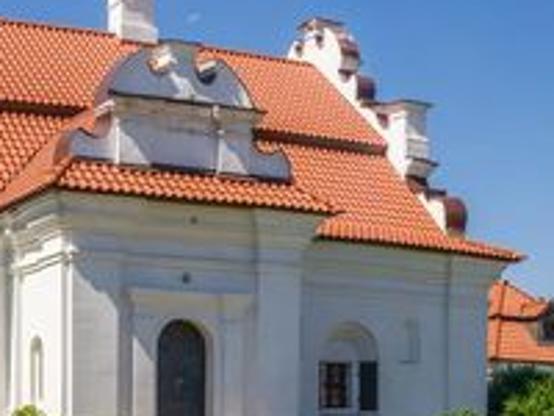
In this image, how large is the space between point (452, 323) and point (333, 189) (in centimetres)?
332

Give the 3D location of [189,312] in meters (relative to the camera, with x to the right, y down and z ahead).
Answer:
(-1.33, 1.60, 29.37)

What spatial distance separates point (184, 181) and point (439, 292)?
7.22 meters

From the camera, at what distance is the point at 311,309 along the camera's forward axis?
33.1 metres

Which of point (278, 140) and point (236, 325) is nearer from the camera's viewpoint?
point (236, 325)

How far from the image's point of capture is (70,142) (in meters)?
29.4

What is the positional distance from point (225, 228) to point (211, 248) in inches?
14.8

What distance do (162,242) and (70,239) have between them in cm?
144

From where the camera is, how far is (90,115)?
101 feet

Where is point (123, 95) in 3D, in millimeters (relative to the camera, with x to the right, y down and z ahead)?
(-2336, -1718, 29474)

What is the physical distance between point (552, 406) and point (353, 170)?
18.9 feet

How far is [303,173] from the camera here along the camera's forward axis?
34490 mm

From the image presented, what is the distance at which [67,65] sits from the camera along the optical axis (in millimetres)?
34643

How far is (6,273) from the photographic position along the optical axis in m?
30.8

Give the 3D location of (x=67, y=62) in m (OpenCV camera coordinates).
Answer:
(-3.74, -2.62, 34.74)

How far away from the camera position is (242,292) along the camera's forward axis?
97.5 ft

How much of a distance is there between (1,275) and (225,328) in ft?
12.6

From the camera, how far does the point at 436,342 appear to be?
34.7 metres

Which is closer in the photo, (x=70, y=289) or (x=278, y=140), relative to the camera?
(x=70, y=289)

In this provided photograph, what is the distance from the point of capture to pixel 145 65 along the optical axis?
98.4ft
